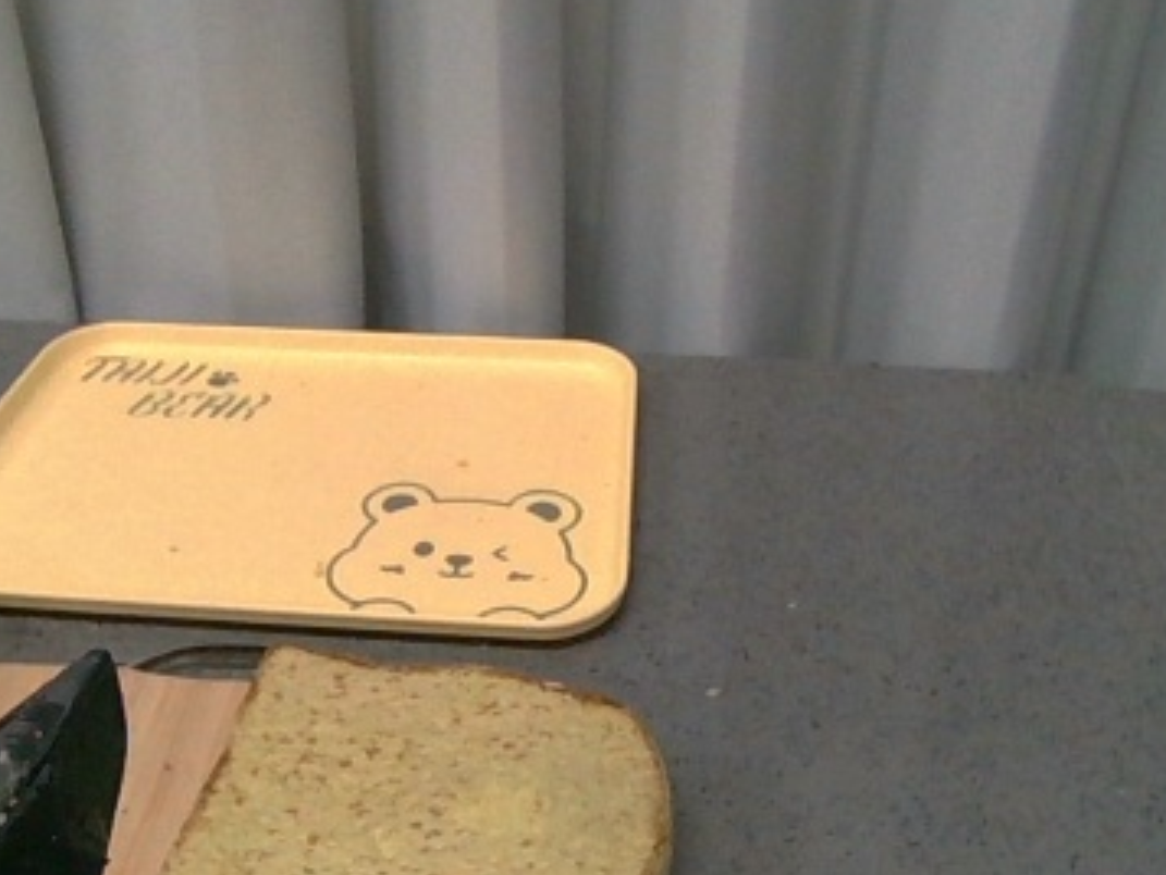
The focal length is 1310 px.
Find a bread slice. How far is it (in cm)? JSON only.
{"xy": [403, 827], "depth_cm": 38.8}
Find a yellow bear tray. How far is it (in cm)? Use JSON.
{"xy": [338, 478], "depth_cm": 60.6}
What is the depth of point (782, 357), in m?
0.736
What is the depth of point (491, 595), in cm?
52.8
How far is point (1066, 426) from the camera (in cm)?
65.0
